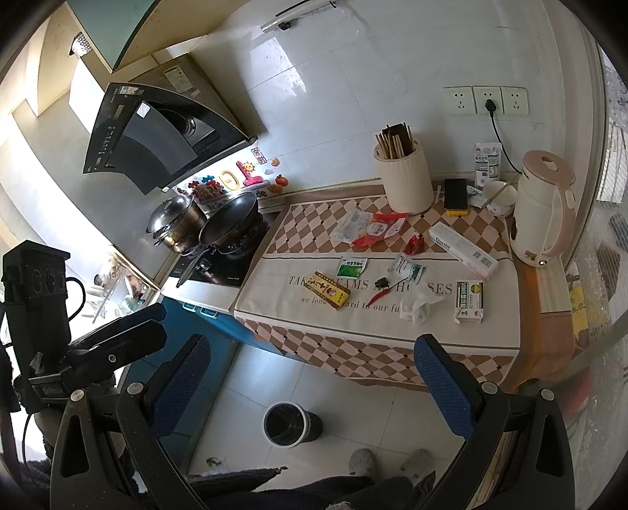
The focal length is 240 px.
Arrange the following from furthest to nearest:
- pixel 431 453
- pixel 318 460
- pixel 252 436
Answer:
1. pixel 252 436
2. pixel 318 460
3. pixel 431 453

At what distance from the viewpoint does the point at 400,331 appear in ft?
1.615

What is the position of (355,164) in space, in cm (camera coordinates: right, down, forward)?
(14.5, -32.8, 77.1)

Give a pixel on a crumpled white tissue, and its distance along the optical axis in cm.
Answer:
[419, 302], 49.3 cm

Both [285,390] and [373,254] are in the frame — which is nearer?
[373,254]

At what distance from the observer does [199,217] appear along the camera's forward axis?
109.9 cm

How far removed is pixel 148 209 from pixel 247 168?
0.654 meters

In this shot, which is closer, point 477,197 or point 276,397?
point 477,197

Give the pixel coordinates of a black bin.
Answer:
(290, 423)

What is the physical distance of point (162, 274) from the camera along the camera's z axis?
3.911ft

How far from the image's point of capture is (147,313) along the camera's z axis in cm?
20.5

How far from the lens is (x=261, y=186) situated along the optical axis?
1024 millimetres

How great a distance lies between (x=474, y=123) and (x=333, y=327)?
0.669m

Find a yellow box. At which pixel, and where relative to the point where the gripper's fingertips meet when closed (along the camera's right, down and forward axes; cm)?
(326, 290), offset (3.7, 3.5, 50.3)

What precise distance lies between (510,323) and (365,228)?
49.3cm

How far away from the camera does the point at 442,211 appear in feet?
2.062

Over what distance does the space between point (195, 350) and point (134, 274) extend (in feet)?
4.346

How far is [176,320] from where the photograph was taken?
120.9 cm

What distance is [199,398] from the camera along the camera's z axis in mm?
1284

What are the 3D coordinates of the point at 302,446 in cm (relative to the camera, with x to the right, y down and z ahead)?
(-5.1, 93.0, 98.8)
